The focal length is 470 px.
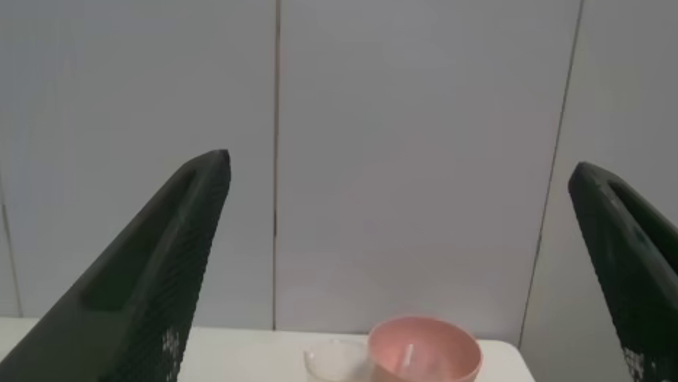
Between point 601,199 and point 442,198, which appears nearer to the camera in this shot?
point 601,199

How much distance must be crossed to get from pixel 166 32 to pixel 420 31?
1.095 feet

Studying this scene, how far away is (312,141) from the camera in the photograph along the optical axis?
0.66m

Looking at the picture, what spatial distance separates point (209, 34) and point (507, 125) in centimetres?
42.0

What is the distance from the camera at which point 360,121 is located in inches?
25.60

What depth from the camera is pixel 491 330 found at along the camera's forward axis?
0.74 m

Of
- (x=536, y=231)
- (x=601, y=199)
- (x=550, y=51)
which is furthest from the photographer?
(x=536, y=231)

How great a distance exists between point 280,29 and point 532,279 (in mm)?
519

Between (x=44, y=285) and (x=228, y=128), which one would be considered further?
(x=44, y=285)

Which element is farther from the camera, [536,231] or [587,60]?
[536,231]

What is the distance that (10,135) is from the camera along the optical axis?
2.220ft

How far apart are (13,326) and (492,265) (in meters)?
0.75

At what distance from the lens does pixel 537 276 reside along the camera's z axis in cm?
71.1

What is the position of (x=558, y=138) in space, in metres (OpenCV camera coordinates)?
(0.308, -0.074, 0.647)

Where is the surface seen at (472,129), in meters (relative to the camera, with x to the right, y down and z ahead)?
(0.186, -0.085, 0.648)

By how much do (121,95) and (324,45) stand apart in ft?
0.94

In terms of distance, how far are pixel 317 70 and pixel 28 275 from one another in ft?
1.78

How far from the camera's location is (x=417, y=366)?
64.0cm

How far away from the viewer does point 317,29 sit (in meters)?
0.62

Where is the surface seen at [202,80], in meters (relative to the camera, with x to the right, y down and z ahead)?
(-0.183, -0.149, 0.645)

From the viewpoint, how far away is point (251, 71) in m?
0.64

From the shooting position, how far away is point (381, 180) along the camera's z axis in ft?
2.21

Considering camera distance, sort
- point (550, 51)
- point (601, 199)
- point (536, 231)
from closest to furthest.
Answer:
point (601, 199) → point (550, 51) → point (536, 231)
